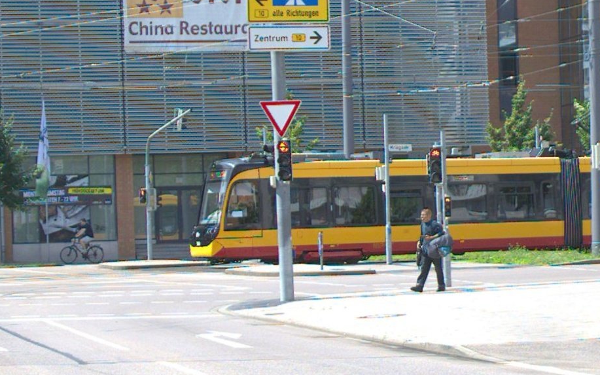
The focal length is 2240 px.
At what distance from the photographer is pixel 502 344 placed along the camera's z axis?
2807 centimetres

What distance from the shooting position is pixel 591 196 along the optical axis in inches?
2945

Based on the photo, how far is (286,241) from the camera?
70258 millimetres

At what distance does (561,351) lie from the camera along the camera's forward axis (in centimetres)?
2680

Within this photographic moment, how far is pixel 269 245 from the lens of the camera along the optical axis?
7007 centimetres

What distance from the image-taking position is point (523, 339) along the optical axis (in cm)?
2866

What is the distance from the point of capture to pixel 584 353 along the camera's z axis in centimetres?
2655

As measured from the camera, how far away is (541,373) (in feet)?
78.7

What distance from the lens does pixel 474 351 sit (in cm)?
2739
